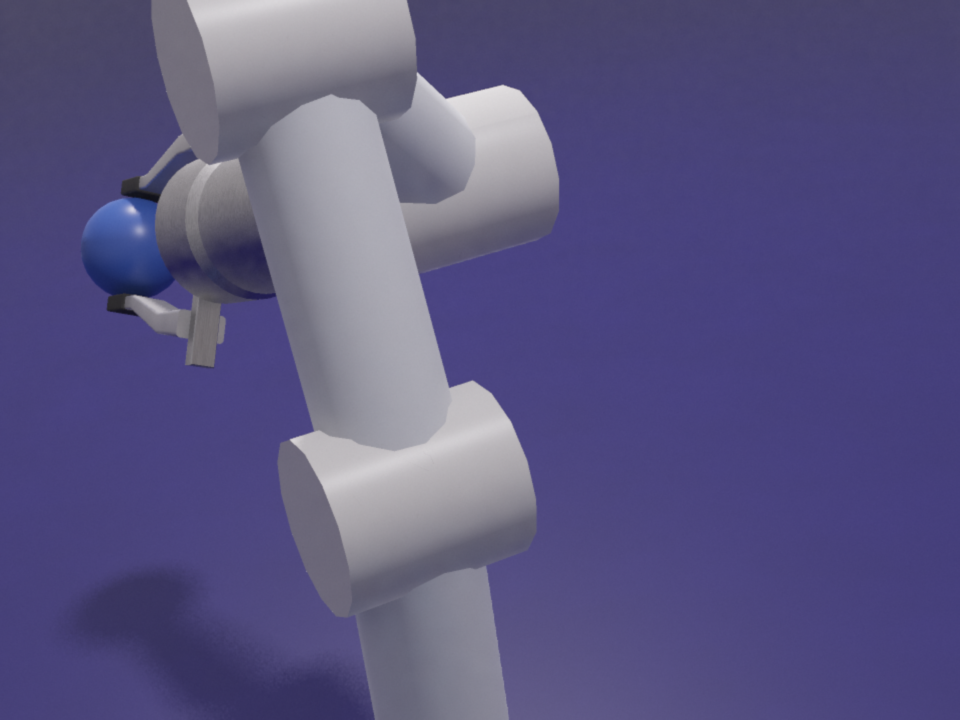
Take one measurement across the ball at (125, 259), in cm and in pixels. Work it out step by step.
Physical size ≈ 4.7 cm
Endpoints: (113, 202), (133, 294)
Size in pixels = √((133 − 113)² + (294 − 202)²) = 94 px
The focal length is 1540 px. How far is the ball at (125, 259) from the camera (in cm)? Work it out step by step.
Depth = focal length × physical size / size in pixels = 1540 × 4.7 / 94 = 77.0 cm
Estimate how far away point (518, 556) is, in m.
0.766
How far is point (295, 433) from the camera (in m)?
0.938
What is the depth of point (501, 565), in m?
0.760
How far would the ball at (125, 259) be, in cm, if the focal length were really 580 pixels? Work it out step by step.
Depth = focal length × physical size / size in pixels = 580 × 4.7 / 94 = 29.0 cm
